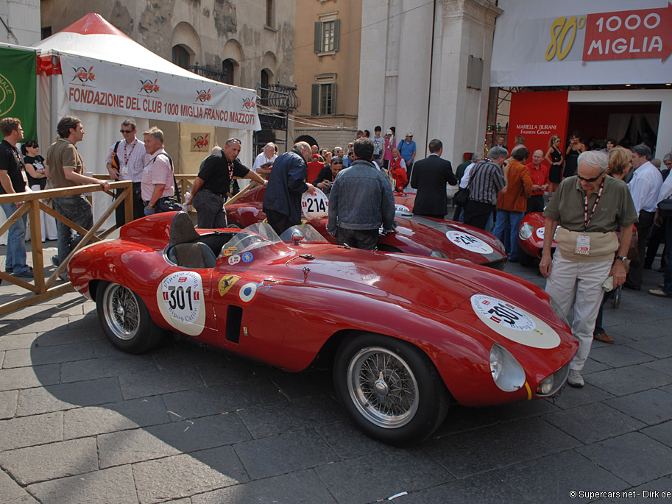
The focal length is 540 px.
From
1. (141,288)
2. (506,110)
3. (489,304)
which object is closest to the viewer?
(489,304)

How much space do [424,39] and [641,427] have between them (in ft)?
43.4

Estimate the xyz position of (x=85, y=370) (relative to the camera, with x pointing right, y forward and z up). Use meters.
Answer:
(-1.74, 3.69, -0.82)

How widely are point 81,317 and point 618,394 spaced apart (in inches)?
172

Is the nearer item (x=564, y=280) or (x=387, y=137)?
(x=564, y=280)

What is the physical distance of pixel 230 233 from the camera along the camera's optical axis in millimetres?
4360

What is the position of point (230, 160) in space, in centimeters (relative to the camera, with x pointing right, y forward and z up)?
(-122, 618, 106)

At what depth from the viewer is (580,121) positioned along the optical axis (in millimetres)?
17700

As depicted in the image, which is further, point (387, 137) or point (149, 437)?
point (387, 137)

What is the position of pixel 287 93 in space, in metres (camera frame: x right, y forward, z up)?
(-2.75, 30.28, 8.97)

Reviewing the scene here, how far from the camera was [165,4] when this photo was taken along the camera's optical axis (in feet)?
71.3

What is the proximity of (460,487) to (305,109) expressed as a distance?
112 ft

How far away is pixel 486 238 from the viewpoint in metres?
6.32

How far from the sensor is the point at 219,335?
341 centimetres

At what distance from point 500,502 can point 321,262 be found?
5.78ft

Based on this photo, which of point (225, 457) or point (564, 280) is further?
point (564, 280)

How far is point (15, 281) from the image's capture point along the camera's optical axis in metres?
4.72

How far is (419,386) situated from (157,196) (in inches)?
180

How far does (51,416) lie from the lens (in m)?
3.06

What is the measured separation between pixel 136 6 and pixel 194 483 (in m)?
22.0

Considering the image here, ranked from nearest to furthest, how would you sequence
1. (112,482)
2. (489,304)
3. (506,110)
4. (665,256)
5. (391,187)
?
(112,482)
(489,304)
(391,187)
(665,256)
(506,110)

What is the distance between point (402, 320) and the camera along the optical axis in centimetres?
275

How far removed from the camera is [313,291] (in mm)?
3090
